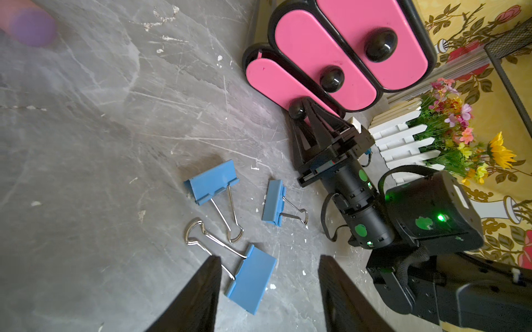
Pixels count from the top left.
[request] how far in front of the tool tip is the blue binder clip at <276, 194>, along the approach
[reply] Around 130 mm
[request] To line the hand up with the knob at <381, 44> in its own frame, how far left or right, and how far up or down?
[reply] Right 115 mm, up 102 mm
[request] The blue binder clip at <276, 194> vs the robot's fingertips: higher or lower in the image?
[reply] Higher
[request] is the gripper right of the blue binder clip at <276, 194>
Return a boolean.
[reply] False
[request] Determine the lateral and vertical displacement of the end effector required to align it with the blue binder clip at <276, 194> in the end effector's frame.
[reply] Right 12 mm, down 54 mm
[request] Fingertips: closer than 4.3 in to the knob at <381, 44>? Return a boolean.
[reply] False
